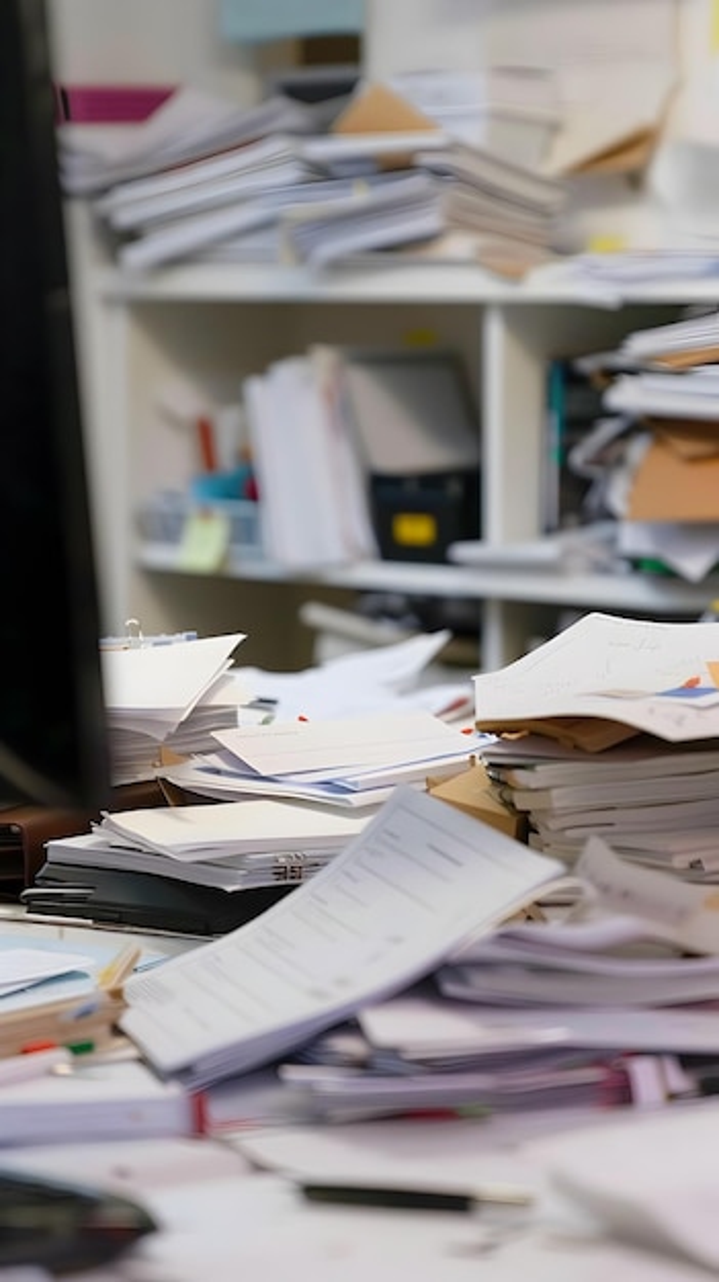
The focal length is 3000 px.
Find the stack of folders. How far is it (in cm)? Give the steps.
Location: (189, 865)
Edge pixels: (25, 893), (361, 828)
Size in pixels = sqrt((361 - 25)^2 + (893 - 828)^2) = 342 px
True size ≈ 24.5 cm
Distance = focal length * true size / size in pixels = 3000 * 24.5 / 342 = 214.9 cm
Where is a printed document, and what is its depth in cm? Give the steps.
Location: (334, 943)
Edge pixels: (142, 1049), (511, 840)
Size in pixels = sqrt((511 - 142)^2 + (1049 - 840)^2) = 424 px
True size ≈ 27.1 cm
Distance = focal length * true size / size in pixels = 3000 * 27.1 / 424 = 191.7 cm
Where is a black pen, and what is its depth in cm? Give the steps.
Location: (416, 1197)
Edge pixels: (300, 1188), (533, 1199)
Size in pixels = sqrt((533 - 300)^2 + (1199 - 1188)^2) = 233 px
True size ≈ 13.4 cm
Distance = focal length * true size / size in pixels = 3000 * 13.4 / 233 = 172.5 cm
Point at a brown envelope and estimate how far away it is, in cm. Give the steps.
Location: (382, 113)
Edge pixels: (343, 111), (437, 123)
Size in pixels = sqrt((437 - 343)^2 + (123 - 111)^2) = 95 px
True size ≈ 12.7 cm
Distance = focal length * true size / size in pixels = 3000 * 12.7 / 95 = 401.1 cm
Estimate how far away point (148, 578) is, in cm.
457.7
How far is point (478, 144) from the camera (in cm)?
400.2
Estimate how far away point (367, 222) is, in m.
4.020
